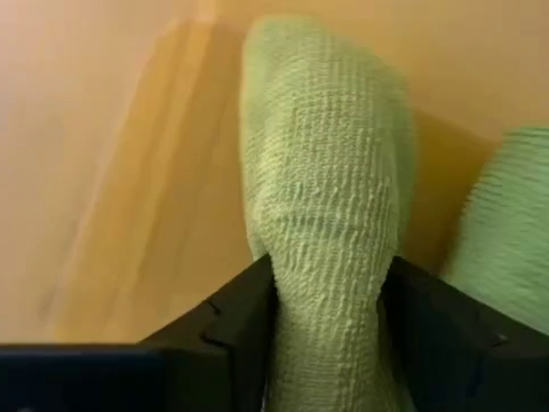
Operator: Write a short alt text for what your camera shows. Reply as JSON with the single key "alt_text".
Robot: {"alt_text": "Pale green knitted fabric between two dark gripper fingers, above a blurry tan surface"}
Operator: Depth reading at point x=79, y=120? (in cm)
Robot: 12.9 cm
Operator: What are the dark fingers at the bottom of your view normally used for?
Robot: Gripping and holding objects
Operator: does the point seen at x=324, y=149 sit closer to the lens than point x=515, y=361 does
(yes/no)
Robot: No
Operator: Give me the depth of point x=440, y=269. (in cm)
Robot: 11.3 cm
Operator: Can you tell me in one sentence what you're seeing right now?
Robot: I see a light green ribbed, knitted piece of fabric between my dark gripper fingers, with another green piece of fabric to the right and a blurry tan surface behind.
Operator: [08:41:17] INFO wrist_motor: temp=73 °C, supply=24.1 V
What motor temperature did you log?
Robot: 73 °C
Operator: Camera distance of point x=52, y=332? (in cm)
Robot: 13.9 cm
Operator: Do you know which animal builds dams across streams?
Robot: The beaver
